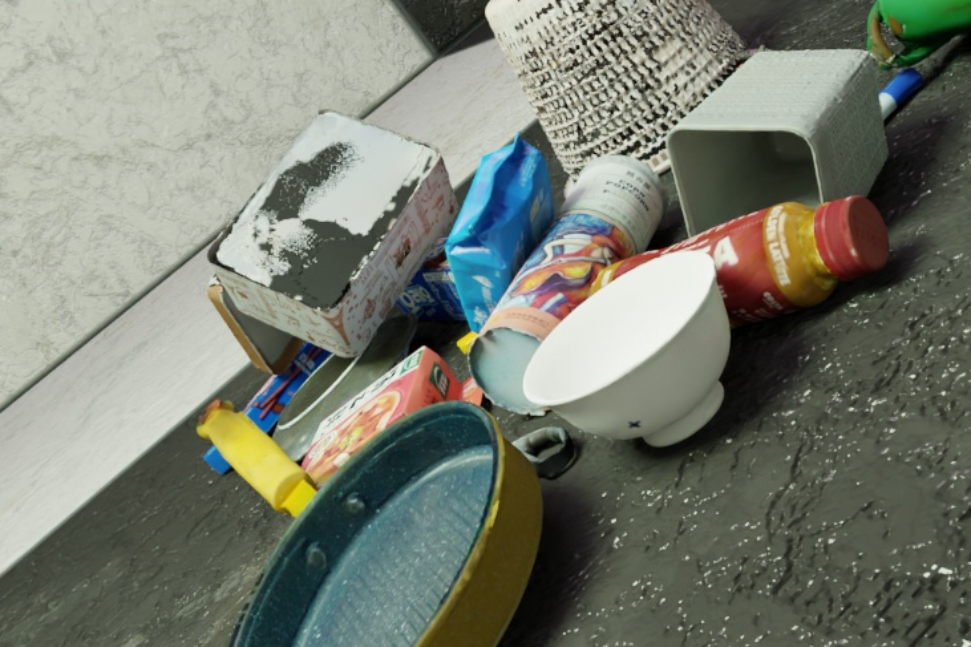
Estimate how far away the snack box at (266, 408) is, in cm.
113.0
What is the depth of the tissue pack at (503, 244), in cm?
86.1
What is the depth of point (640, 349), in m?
0.600
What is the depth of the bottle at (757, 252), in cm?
67.3
